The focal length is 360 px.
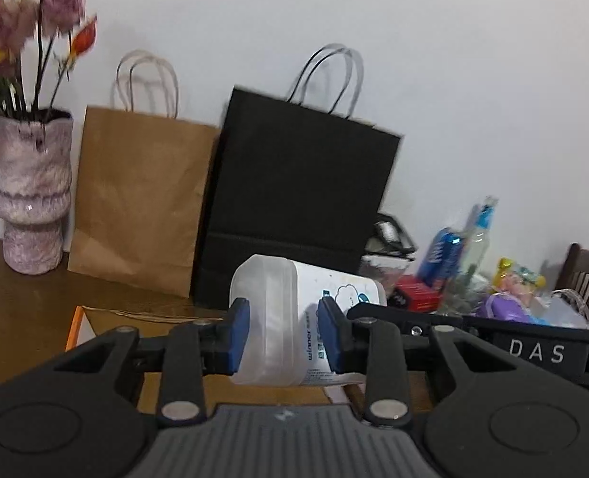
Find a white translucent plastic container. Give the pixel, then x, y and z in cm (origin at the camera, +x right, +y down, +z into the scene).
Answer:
[288, 297], at (-0.3, 2.6, 15.4)

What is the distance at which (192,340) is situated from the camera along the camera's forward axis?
91mm

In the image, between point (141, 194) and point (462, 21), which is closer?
point (141, 194)

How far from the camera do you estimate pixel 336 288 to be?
0.168 meters

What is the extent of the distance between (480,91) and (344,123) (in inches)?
14.87

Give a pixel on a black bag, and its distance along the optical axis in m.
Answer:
(298, 207), 0.511 m

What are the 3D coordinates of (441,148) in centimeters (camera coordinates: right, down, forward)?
(29.9, -18.0, 65.8)

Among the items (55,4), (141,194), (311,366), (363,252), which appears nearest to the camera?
(311,366)

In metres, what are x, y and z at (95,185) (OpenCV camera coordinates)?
(-0.302, -0.078, 0.474)

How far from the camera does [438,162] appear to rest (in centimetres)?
67.2

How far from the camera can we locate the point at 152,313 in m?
0.484

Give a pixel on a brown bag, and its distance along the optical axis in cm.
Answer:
(140,197), 48.5 cm

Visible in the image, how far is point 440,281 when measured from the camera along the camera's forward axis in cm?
73.2

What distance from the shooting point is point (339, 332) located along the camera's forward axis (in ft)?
0.372

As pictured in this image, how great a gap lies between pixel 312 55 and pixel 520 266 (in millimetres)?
738

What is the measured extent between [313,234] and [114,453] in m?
0.496

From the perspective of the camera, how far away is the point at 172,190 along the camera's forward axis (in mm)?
492

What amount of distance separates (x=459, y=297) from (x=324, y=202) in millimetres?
402

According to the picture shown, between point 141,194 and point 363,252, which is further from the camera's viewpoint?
point 363,252

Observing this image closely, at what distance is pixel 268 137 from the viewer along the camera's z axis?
0.461 meters
